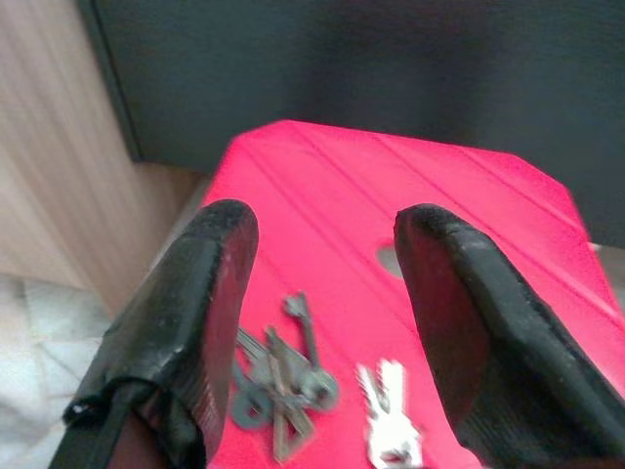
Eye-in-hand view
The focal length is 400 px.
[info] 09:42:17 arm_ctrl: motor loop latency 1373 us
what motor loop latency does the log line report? the log reports a motor loop latency of 1373 us.
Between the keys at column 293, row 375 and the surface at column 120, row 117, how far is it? Roughly 49.7 cm in a straight line.
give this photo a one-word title keys
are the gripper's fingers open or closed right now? open, with a gap between them
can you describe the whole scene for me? two dark gripper fingers reach over a bright pinkish-red surface with a few bunches of metal keys on it. behind it is a large dark panel, with a light wood-look surface to the left and pale floor at the lower left. the picture is a bit blurry.
